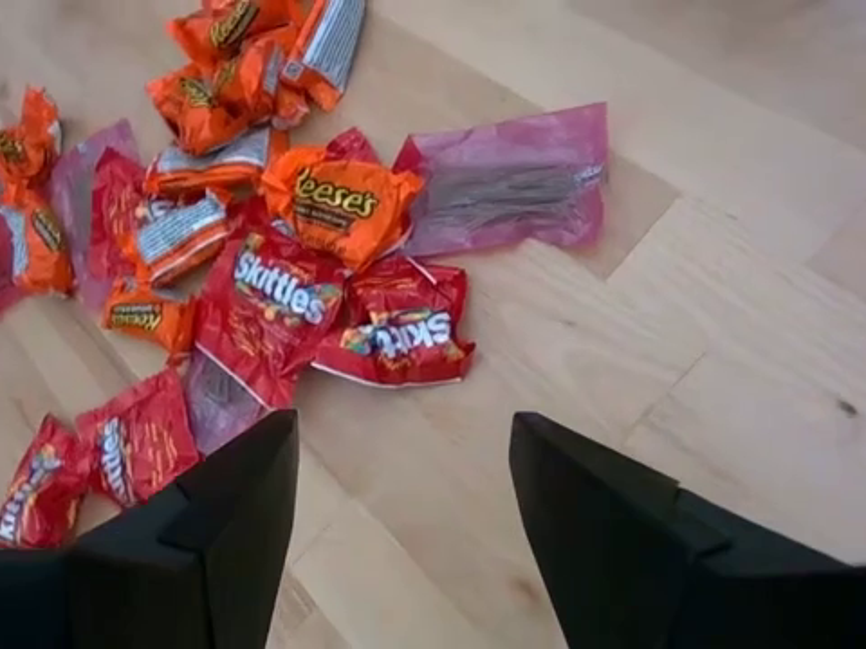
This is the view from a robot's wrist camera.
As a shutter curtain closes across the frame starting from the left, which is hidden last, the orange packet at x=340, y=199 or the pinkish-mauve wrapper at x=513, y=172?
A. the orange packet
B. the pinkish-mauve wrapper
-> B. the pinkish-mauve wrapper
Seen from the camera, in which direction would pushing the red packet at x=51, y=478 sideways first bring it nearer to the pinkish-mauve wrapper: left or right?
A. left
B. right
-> B. right
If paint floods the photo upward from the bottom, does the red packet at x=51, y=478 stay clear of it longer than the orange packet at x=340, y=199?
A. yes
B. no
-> B. no
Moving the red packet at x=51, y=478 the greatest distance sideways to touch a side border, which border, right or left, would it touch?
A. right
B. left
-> A. right
